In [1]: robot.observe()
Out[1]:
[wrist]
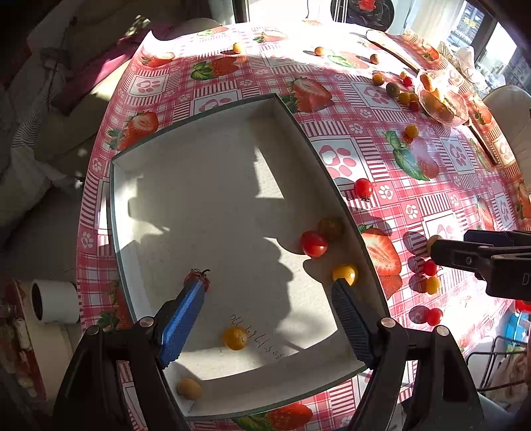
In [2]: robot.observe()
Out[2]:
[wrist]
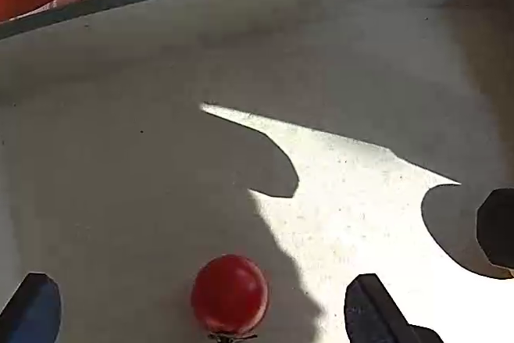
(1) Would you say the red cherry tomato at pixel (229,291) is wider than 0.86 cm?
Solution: yes
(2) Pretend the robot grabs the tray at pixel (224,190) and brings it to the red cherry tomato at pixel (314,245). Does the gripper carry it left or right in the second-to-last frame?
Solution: right
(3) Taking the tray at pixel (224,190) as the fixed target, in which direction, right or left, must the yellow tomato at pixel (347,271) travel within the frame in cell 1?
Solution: left
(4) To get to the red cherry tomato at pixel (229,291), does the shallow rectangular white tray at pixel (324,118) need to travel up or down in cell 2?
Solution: down
